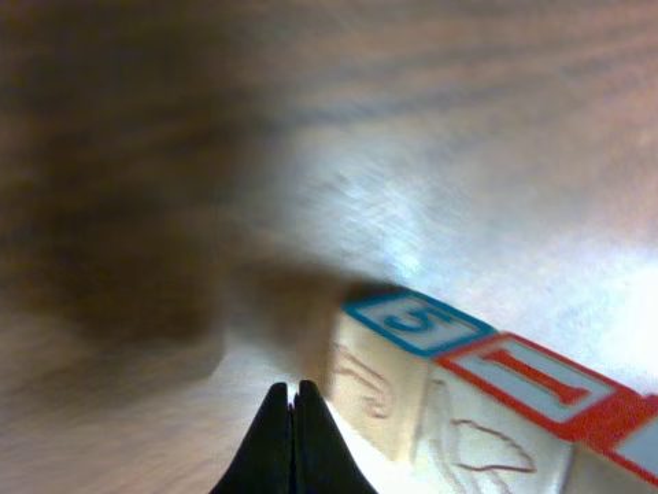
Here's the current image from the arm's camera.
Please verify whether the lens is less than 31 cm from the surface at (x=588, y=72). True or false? true
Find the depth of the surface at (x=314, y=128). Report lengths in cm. Depth: 10.1 cm.
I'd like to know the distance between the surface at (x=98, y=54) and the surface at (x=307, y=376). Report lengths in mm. About 89 mm apart.
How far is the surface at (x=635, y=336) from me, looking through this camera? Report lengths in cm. 27.1 cm or so.
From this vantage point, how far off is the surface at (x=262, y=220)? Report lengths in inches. Estimated at 3.9 in.
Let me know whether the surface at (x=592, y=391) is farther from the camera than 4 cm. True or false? true
